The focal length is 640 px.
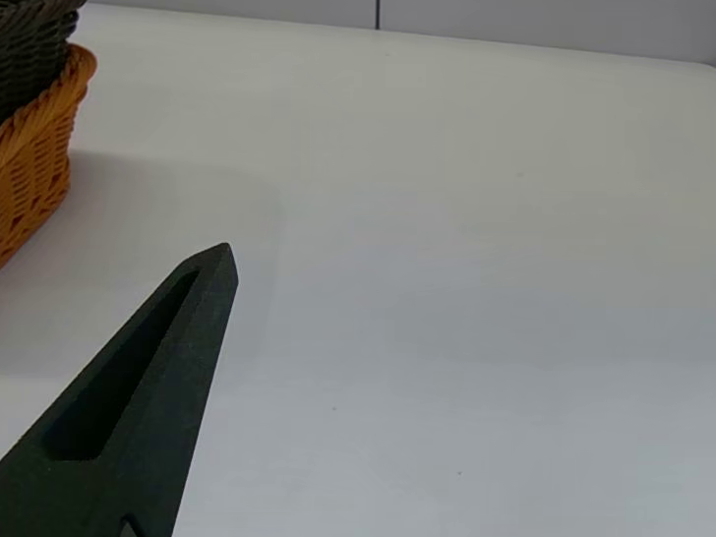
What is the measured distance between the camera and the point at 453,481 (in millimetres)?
280

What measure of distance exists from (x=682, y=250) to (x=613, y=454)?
17.9 cm

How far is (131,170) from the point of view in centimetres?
47.1

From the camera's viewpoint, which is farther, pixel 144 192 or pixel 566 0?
pixel 566 0

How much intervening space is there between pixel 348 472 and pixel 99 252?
21.8 cm

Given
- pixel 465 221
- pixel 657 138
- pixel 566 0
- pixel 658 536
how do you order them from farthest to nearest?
pixel 566 0, pixel 657 138, pixel 465 221, pixel 658 536

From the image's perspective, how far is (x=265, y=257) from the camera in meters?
0.399

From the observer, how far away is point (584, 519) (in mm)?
263

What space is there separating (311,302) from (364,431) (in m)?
0.093

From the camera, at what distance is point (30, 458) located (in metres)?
0.079

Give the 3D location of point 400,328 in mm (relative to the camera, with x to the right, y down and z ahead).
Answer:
(25, 33, 351)

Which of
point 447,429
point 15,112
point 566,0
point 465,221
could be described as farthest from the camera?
point 566,0

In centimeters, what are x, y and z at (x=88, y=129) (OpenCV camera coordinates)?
(-20.6, -10.7, 51.5)

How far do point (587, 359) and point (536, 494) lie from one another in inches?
3.51

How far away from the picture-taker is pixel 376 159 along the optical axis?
482mm

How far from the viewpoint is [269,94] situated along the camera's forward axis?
56.0 centimetres

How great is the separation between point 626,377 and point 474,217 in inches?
6.02

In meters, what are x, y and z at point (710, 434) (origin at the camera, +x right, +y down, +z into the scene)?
(0.174, 0.082, 0.294)

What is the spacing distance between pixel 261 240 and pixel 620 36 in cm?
44.9

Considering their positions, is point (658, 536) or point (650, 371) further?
point (650, 371)

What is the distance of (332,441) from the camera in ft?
0.977

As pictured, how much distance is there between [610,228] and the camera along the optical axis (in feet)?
1.371

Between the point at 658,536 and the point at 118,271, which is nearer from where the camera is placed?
the point at 658,536
